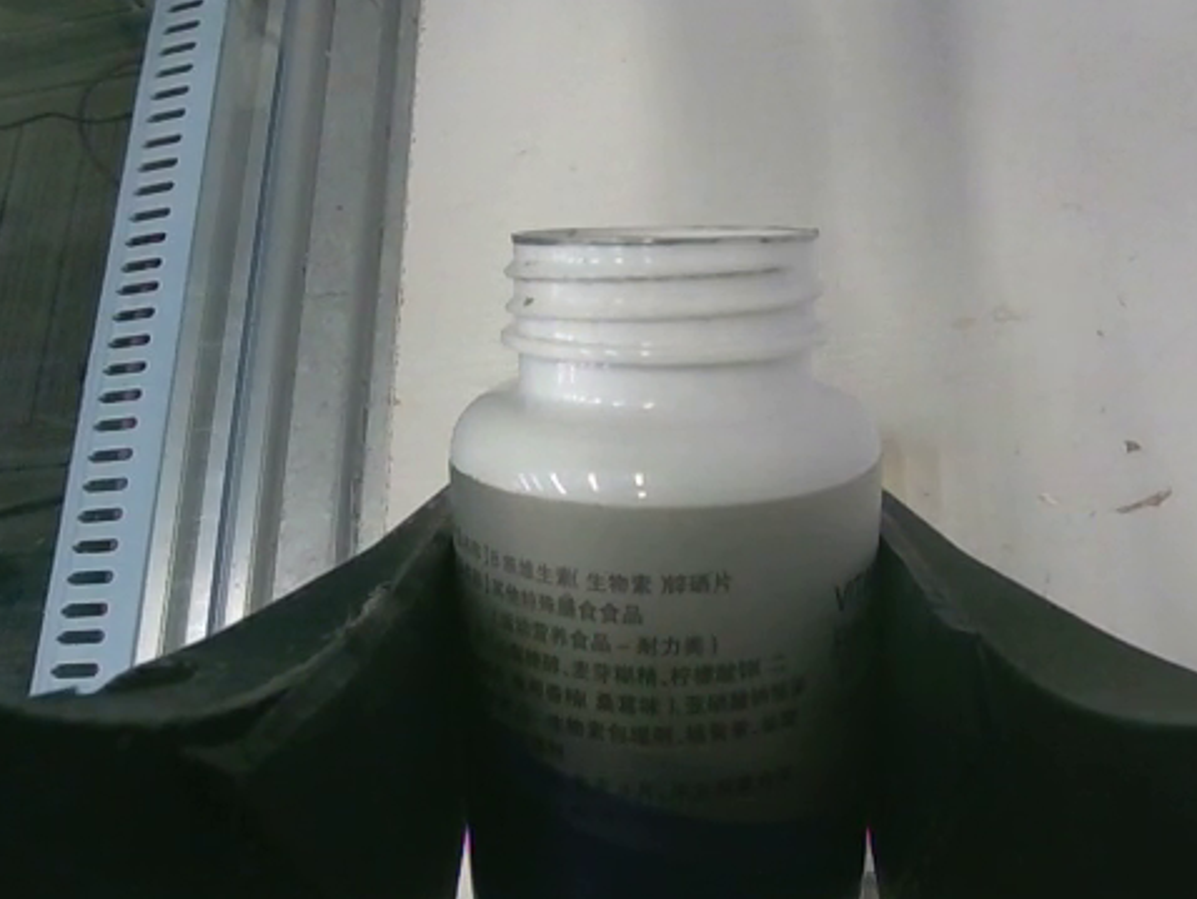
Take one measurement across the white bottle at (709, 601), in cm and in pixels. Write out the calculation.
Actual size ≈ 4.4 cm
Opposite edges: (462, 601), (870, 601)
Size in pixels = 870 - 462 = 408 px
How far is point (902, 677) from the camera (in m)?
0.105
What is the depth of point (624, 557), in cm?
9.3
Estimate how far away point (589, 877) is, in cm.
10.1
